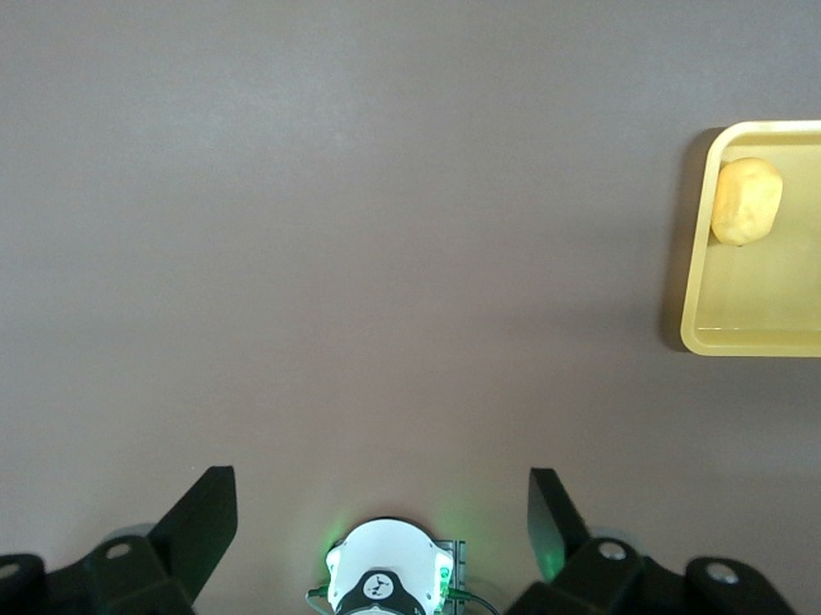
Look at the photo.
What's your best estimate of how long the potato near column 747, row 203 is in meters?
approximately 0.091 m
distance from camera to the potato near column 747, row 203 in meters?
approximately 0.518 m
